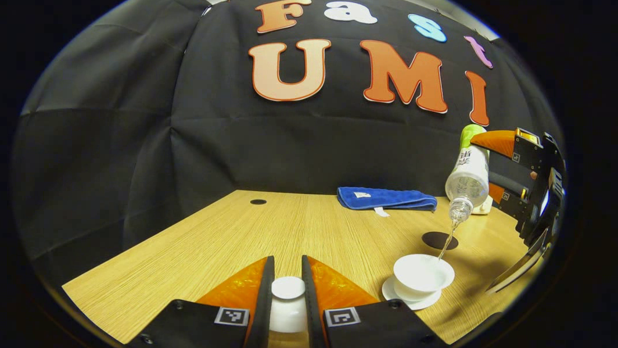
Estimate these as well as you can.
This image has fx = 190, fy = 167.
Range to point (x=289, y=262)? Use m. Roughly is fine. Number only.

0.27

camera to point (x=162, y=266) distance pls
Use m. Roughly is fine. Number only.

0.18

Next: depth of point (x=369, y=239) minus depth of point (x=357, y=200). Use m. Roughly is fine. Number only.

-0.22

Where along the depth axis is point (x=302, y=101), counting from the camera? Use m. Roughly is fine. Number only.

0.60

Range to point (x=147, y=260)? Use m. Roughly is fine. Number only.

0.18

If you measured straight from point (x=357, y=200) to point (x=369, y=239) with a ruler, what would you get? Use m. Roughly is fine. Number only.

0.23

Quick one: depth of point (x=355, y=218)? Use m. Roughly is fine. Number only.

0.50

